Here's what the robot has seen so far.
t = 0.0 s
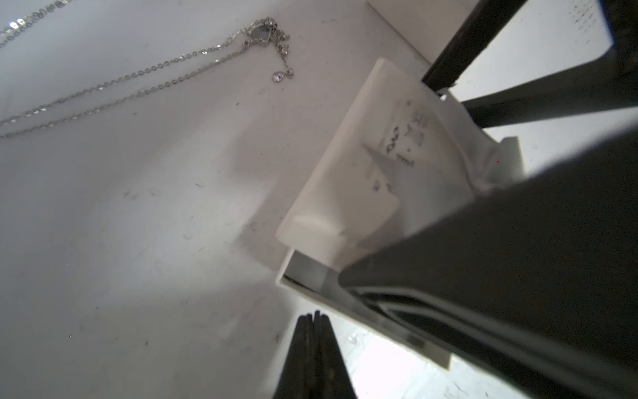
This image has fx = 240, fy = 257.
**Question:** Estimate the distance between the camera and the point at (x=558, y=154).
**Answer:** 5.9 inches.

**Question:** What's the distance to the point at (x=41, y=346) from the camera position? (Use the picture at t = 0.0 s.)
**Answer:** 3.9 inches.

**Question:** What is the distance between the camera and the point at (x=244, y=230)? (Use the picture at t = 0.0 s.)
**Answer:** 4.6 inches.

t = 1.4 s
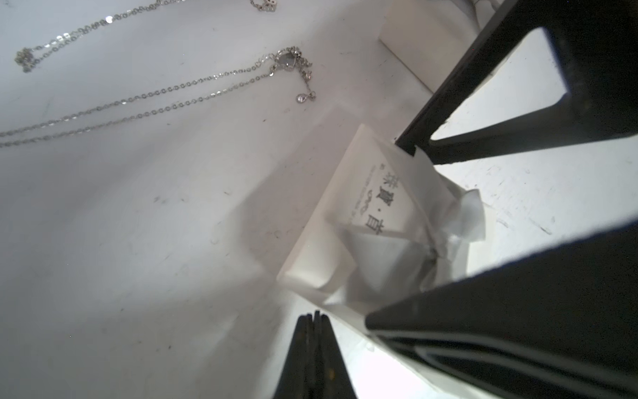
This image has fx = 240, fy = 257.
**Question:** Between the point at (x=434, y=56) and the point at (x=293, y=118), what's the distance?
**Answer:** 3.8 inches.

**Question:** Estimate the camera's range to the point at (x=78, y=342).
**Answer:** 3.9 inches.

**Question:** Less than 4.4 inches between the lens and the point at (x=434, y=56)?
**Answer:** No.

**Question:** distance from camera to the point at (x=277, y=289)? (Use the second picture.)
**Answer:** 4.7 inches.

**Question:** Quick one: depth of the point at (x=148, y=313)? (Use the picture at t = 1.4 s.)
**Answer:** 4.2 inches.

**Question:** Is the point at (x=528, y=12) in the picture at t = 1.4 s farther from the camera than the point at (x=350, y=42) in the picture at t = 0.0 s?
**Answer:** No.

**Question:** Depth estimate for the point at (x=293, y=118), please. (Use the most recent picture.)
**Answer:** 5.6 inches.

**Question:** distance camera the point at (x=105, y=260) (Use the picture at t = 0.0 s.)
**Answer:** 4.2 inches.

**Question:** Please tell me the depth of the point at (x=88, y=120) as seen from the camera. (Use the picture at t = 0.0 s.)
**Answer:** 4.5 inches.

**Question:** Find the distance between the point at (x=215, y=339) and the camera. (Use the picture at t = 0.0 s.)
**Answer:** 4.3 inches.

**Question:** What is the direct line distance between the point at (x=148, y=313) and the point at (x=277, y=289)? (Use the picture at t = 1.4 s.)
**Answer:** 2.3 inches.

